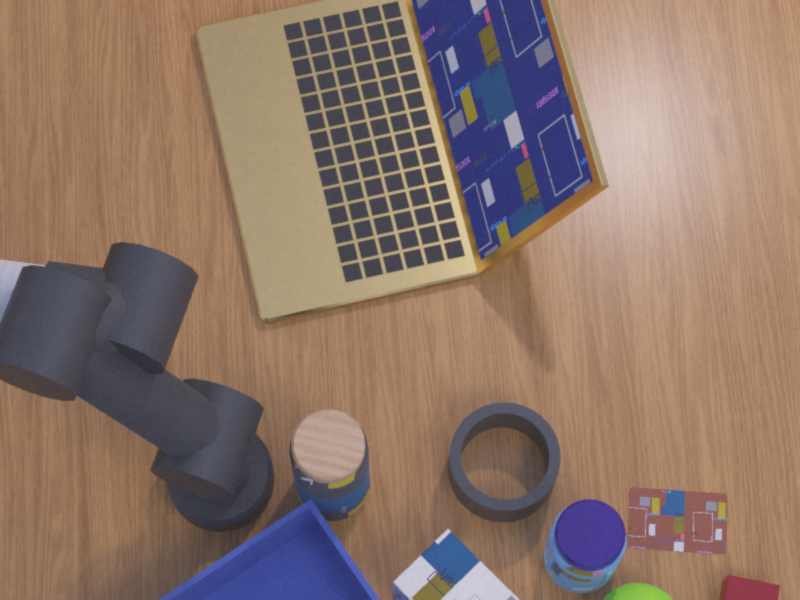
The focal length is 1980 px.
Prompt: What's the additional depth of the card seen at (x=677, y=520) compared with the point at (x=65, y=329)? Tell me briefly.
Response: Something like 0.32 meters.

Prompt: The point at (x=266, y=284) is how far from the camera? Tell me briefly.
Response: Close to 1.79 meters.

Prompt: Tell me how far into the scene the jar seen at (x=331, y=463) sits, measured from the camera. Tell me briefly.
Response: The camera is 1.59 meters from the jar seen at (x=331, y=463).

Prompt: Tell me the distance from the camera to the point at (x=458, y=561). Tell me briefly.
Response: Around 1.65 meters.

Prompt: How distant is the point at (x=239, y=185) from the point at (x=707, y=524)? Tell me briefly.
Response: My estimate is 0.52 meters.

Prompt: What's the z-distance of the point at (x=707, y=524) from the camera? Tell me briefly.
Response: Estimated at 1.73 meters.

